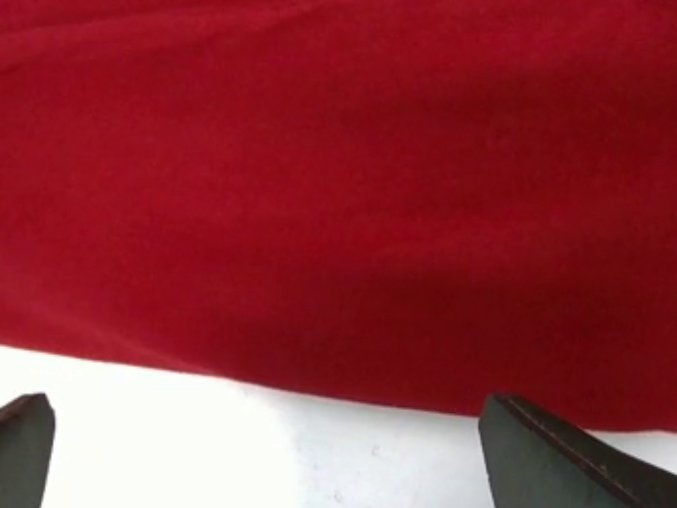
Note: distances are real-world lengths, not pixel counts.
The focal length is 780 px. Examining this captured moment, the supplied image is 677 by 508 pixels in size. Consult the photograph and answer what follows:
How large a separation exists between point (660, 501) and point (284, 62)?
0.566ft

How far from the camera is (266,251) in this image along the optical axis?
9.36 inches

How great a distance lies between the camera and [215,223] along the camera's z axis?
24.5 cm

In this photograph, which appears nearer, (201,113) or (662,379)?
(662,379)

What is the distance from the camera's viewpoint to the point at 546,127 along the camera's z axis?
0.202m

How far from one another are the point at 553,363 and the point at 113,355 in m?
0.147

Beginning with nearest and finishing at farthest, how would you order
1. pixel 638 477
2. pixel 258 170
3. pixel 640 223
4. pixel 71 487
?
pixel 638 477
pixel 640 223
pixel 258 170
pixel 71 487

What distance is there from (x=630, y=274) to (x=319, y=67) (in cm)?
10.2

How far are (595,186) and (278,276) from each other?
0.305 ft

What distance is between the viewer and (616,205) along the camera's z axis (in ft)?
0.644

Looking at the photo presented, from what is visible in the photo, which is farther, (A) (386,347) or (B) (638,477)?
(A) (386,347)

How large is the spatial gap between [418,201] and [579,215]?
0.042 metres

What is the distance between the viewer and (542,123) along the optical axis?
0.202m

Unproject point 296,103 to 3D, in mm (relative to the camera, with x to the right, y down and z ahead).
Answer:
(-13, -44, 231)

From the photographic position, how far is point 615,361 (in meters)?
0.199

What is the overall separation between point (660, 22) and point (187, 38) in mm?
135

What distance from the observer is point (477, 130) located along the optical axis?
0.210 m

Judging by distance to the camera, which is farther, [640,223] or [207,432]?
[207,432]

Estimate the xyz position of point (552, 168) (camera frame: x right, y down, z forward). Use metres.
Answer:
(0.053, -0.021, 0.202)

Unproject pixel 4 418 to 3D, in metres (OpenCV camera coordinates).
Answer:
(-0.056, 0.027, 0.124)

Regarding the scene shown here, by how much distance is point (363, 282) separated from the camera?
225 millimetres

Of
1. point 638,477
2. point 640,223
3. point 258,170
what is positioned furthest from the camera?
point 258,170

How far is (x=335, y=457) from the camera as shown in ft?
0.775
